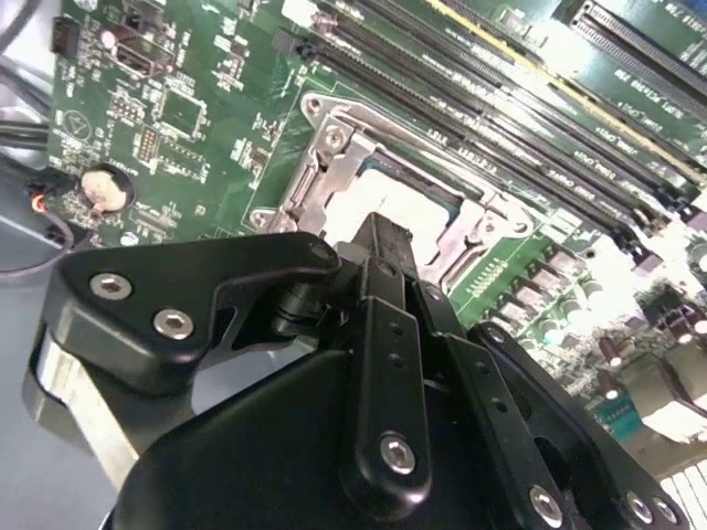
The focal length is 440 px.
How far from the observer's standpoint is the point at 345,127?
6.41 inches

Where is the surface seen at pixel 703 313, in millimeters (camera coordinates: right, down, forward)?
(147, 21, 181)

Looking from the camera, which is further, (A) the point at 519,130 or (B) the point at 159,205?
(B) the point at 159,205

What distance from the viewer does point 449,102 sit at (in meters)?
0.154

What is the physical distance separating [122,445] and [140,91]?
15.0cm

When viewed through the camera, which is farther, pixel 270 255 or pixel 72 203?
pixel 72 203

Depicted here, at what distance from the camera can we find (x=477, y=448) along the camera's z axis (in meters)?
0.077

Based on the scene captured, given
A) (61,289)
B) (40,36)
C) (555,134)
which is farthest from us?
(40,36)

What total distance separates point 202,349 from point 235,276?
2.3 cm

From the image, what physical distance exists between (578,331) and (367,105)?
14.2 centimetres

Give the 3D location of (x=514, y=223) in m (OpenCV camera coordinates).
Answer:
(0.066, -0.015, 0.177)

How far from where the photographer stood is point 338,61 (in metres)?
0.152

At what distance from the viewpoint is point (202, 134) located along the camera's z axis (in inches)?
6.99

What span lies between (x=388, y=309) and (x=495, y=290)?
0.112 meters

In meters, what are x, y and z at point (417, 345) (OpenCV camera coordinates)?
(0.014, 0.018, 0.093)

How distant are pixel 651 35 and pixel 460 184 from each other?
0.244ft

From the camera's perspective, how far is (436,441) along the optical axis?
8.1 cm

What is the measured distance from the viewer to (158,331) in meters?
0.071

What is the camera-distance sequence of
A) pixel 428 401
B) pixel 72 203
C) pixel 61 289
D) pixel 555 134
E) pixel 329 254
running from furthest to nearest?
pixel 72 203
pixel 555 134
pixel 329 254
pixel 428 401
pixel 61 289

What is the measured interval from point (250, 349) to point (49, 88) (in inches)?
6.72

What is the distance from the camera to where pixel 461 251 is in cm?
18.3

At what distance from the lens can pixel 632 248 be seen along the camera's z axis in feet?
0.527

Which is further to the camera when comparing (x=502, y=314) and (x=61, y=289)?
(x=502, y=314)
